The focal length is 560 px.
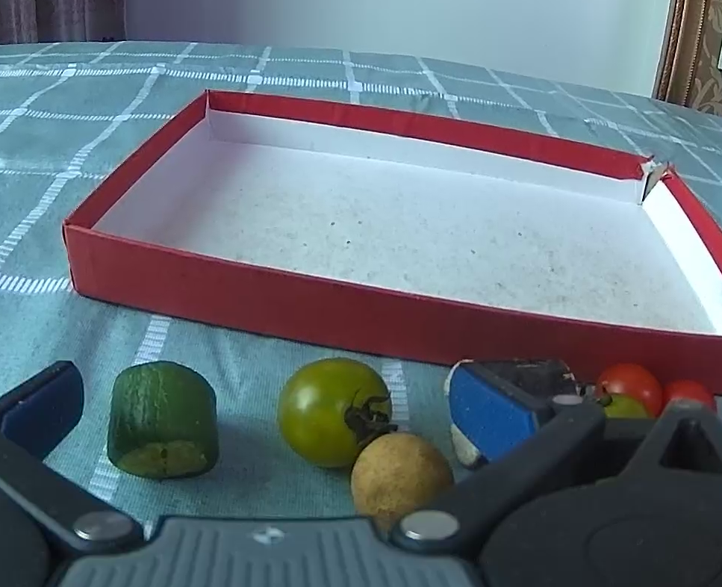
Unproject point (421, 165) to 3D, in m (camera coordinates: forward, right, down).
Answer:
(0.355, 0.040, -0.082)

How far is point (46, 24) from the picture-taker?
0.958 meters

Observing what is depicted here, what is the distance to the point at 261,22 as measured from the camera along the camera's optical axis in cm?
112.3

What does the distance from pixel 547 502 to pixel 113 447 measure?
0.122m

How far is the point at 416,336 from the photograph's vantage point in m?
0.203

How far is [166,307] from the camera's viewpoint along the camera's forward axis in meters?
0.208

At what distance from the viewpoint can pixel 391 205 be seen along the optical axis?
309 millimetres

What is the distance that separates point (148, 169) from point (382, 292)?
0.493 ft

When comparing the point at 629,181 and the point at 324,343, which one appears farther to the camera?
the point at 629,181

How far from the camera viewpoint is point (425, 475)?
14.6cm

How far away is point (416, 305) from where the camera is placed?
0.631 ft

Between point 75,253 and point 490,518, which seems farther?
point 75,253

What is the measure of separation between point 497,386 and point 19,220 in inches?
9.87

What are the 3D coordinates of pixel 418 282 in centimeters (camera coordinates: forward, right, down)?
(25.4, 2.6, -0.5)

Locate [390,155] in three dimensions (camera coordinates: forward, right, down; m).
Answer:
(0.354, 0.020, -0.088)

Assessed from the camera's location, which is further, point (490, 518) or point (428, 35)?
point (428, 35)

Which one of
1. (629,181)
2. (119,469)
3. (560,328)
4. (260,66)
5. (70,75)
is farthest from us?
(260,66)

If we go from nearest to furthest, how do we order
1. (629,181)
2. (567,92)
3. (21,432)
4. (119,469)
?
(21,432) → (119,469) → (629,181) → (567,92)

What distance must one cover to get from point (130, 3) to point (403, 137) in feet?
3.731

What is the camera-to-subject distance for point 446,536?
0.210 ft

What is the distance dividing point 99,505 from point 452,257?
231mm

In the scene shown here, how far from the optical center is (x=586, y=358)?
0.201m

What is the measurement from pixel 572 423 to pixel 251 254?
186mm
